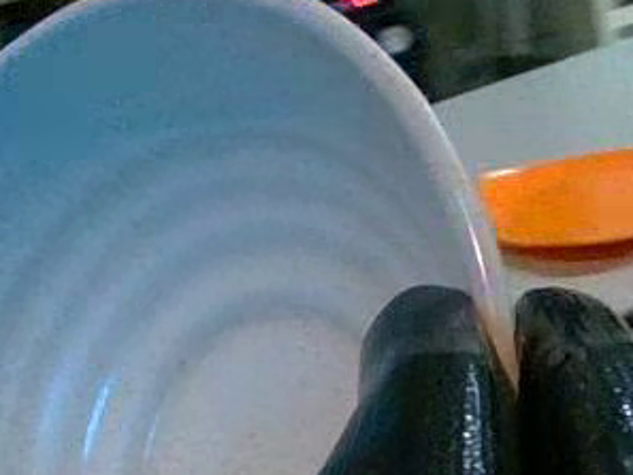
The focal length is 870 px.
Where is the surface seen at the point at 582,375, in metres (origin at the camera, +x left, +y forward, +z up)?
(-0.022, 0.070, -0.012)

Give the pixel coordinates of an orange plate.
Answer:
(606, 192)

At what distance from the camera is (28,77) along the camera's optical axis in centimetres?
15.6

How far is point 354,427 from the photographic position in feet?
0.232

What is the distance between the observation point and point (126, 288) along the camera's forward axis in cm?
17.1

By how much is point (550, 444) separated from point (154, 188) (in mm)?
110

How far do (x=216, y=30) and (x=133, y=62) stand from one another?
2.1 centimetres

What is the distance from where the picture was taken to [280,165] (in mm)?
146

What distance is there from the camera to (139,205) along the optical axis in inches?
6.54

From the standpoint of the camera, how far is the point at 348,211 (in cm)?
13.6

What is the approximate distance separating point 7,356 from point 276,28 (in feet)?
0.296

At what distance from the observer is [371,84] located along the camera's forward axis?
106mm

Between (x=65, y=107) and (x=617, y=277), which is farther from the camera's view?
(x=617, y=277)

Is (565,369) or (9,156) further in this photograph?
(9,156)

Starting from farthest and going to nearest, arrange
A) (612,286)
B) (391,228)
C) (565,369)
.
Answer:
(612,286)
(391,228)
(565,369)

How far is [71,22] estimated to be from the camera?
0.480 feet

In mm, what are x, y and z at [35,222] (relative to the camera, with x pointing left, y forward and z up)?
(53, 172, 3)

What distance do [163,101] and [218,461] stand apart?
6.4cm
